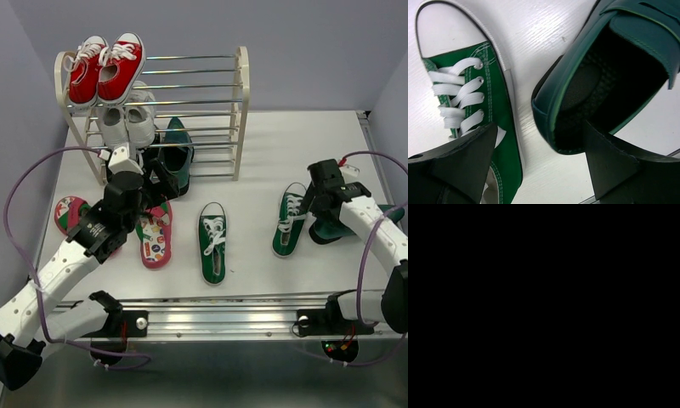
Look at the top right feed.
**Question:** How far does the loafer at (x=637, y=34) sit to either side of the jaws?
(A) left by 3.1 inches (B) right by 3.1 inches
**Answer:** (B)

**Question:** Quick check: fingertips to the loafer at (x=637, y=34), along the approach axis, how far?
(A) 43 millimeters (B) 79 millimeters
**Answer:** (A)

